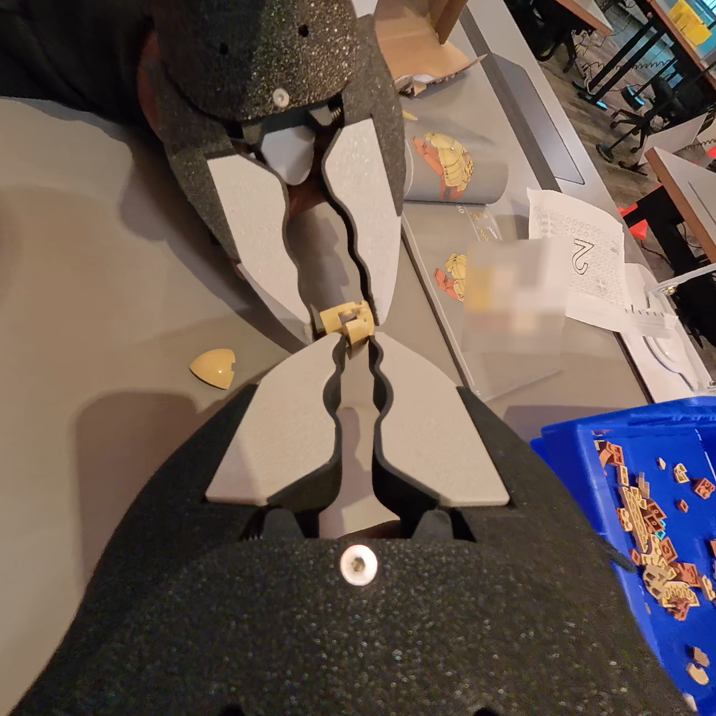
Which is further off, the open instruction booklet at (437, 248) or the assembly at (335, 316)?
open instruction booklet
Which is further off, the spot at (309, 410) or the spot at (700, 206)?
spot at (700, 206)
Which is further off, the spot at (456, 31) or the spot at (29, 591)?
spot at (456, 31)
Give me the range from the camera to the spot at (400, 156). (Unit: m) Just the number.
0.134
